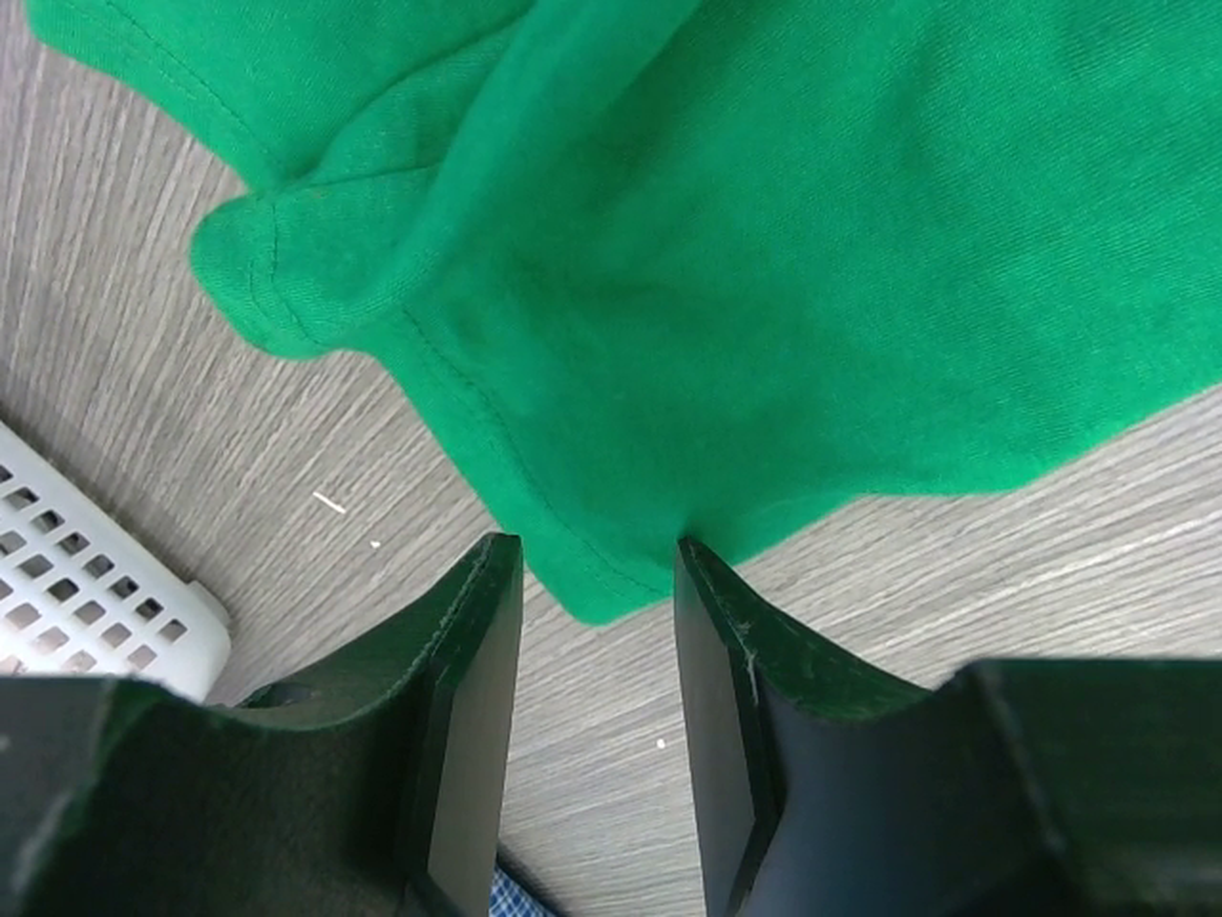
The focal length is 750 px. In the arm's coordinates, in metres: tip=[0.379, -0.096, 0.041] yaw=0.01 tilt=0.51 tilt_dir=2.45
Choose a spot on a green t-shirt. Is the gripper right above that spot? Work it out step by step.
Green t-shirt: at (715, 268)
Spot straight below the gripper: (621, 517)
Offset right in the image: about 0.016 m
Offset up in the image: about 0.054 m
Image right, in the arm's axes = (cos(yaw), sin(yaw)) = (cos(0.01), sin(0.01)) = (1.000, 0.010)
Image up, in the arm's axes = (-sin(yaw), cos(yaw)) = (-0.010, 1.000)
Move = offset right * image right + offset up * image up = 0.016 * (1.000, 0.010) + 0.054 * (-0.010, 1.000) = (0.015, 0.054) m
New position = tip + move = (0.379, -0.096) + (0.015, 0.054) = (0.394, -0.042) m
Length of the move = sqrt(0.015^2 + 0.054^2) = 0.056 m
Lined up (within 0.02 m)? 0.056 >= 0.02, so no
